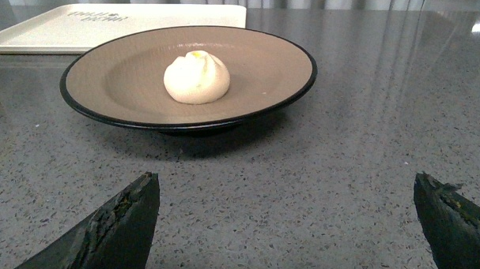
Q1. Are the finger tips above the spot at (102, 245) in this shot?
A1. Yes.

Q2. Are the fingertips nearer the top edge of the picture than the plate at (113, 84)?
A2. No.

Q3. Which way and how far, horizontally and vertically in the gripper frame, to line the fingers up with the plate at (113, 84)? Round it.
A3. Shift 13 cm left and 5 cm down.

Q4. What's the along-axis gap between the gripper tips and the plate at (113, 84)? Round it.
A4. About 18 cm, forward only.

